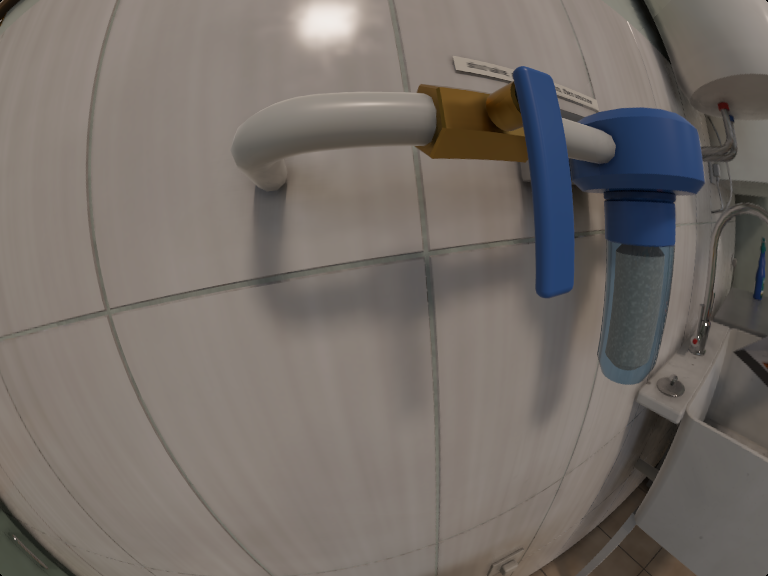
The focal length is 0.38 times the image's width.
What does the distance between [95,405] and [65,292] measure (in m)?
0.101

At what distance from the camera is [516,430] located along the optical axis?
0.272 m

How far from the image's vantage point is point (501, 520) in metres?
0.328

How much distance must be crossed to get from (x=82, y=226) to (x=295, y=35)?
206 millimetres

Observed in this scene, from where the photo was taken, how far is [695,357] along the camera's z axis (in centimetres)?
37.3

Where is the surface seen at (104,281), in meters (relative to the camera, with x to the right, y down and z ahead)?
(-0.201, -0.005, 0.138)

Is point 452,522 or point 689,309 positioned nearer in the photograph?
point 452,522

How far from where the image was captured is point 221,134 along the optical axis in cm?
14.6

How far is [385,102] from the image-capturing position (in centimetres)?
8.2

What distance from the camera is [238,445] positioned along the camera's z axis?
7.45 inches

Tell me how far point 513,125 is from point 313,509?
1.087ft

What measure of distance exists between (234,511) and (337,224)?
292mm

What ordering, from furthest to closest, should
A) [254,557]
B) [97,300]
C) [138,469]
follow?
[254,557], [138,469], [97,300]

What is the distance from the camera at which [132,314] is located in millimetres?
149

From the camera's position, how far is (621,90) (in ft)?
0.760

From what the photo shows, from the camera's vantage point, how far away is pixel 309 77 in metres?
0.152

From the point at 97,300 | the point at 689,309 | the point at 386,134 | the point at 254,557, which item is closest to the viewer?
the point at 386,134

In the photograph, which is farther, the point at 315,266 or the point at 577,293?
the point at 577,293

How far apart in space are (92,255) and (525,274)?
34.6 cm

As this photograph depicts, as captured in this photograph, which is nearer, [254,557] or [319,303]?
[319,303]

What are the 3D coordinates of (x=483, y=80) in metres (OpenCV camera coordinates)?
(0.081, -0.170, 0.183)

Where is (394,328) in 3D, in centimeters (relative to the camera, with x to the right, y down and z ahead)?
(0.7, 2.9, 20.4)
